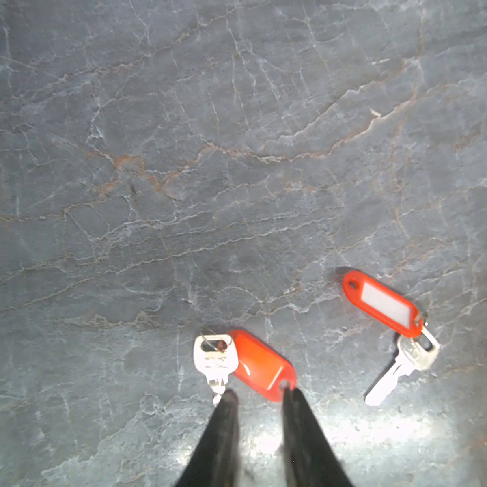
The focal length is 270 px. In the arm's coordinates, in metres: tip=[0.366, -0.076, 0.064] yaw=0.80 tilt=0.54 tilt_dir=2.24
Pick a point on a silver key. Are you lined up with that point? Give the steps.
Silver key: pixel (215, 356)
Where the gripper would land: (252, 349)
Error right in the image ≈ -0.020 m
Error up in the image ≈ -0.003 m
Image right, in the arm's axes = (cos(yaw), sin(yaw)) = (cos(0.80), sin(0.80)) = (0.697, 0.717)
Image up, in the arm's axes = (-sin(yaw), cos(yaw)) = (-0.717, 0.697)
Move = error right * image right + error up * image up = -0.020 * (0.697, 0.717) + (-0.003) * (-0.717, 0.697) = (-0.012, -0.016) m
Goal = tip + move = (0.366, -0.076) + (-0.012, -0.016) = (0.354, -0.092) m
Distance to move = sqrt((-0.012)^2 + (-0.016)^2) = 0.02000 m
Lined up (within 0.02 m)? 0.02000 >= 0.02, so no
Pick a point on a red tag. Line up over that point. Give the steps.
Red tag: pixel (369, 295)
Where the gripper would land: (252, 349)
Error right in the image ≈ 0.065 m
Error up in the image ≈ 0.029 m
Image right, in the arm's axes = (cos(yaw), sin(yaw)) = (cos(0.80), sin(0.80)) = (0.697, 0.717)
Image up, in the arm's axes = (-sin(yaw), cos(yaw)) = (-0.717, 0.697)
Move = error right * image right + error up * image up = 0.065 * (0.697, 0.717) + 0.029 * (-0.717, 0.697) = (0.025, 0.067) m
Goal = tip + move = (0.366, -0.076) + (0.025, 0.067) = (0.391, -0.009) m
Distance to move = sqrt(0.025^2 + 0.067^2) = 0.072 m
Lined up before moving (within 0.02 m)? 0.072 >= 0.02, so no
